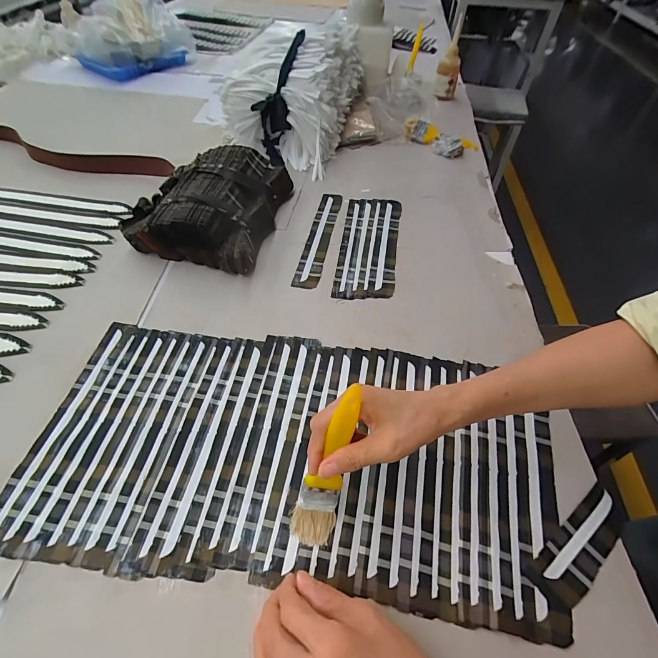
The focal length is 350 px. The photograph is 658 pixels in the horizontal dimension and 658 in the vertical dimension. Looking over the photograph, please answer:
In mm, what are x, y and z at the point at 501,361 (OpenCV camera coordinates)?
(223, 41, 453)

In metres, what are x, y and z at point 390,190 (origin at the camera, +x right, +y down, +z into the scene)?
(0.128, -0.290, 0.732)

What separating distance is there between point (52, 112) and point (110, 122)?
0.23 meters

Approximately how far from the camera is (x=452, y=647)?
0.29m

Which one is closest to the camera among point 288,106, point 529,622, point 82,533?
point 529,622

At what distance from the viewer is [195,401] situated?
41.8 cm

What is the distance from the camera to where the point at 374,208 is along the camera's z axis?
26.92 inches

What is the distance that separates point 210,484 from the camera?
36.2cm

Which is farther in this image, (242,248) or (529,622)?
(242,248)

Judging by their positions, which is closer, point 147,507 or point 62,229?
point 147,507

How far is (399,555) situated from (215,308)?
0.38m

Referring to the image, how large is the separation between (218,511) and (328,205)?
553 mm

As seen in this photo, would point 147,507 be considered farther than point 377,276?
No

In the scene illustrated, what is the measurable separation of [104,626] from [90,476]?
133mm

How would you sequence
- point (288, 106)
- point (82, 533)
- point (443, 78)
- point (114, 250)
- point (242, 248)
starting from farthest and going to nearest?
point (443, 78) → point (288, 106) → point (114, 250) → point (242, 248) → point (82, 533)

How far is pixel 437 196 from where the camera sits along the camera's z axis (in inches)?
28.42

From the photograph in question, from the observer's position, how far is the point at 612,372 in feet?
0.98

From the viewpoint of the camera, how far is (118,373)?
0.44 m

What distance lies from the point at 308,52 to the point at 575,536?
100.0cm

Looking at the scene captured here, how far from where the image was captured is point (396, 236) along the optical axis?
626 mm

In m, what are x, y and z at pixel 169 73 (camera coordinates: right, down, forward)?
(-0.536, -0.858, 1.178)

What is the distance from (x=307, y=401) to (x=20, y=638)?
31.2 centimetres

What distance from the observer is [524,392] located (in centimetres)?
30.8
